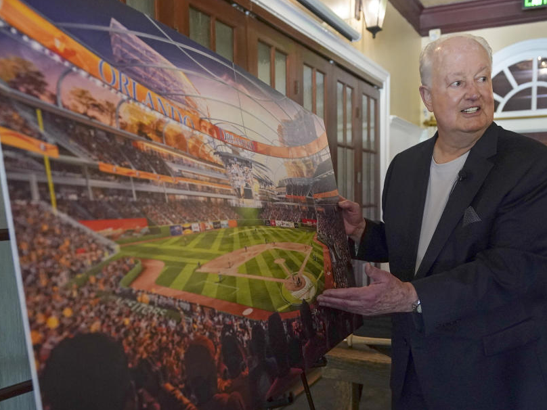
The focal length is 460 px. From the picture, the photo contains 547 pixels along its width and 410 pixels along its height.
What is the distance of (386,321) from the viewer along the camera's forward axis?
2219 mm

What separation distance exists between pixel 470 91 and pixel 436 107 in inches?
4.0

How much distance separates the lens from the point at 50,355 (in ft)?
1.89

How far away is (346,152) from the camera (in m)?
3.44

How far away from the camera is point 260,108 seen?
3.76 feet

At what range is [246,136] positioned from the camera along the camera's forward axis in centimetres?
106

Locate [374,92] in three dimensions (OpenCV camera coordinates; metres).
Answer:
(0.87, -0.98, 3.90)

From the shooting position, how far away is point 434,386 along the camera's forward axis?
1157 mm

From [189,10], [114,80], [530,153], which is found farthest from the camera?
[189,10]

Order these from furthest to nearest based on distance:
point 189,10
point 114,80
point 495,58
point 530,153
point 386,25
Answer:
point 495,58, point 386,25, point 189,10, point 530,153, point 114,80

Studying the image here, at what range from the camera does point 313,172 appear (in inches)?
53.3

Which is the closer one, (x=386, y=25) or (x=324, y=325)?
(x=324, y=325)

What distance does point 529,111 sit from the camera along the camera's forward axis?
183 inches

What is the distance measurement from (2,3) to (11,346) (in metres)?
0.99

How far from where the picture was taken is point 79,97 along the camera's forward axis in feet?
2.13

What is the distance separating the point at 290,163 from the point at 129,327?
2.22 ft

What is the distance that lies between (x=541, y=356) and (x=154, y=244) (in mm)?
978

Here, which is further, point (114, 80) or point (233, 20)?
point (233, 20)

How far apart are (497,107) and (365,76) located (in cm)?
211

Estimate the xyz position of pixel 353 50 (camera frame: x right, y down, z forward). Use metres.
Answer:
(0.59, -1.13, 3.30)

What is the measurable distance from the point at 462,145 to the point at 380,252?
1.50 ft

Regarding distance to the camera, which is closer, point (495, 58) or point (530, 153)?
point (530, 153)

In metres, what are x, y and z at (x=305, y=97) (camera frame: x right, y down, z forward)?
(0.20, -0.67, 2.82)
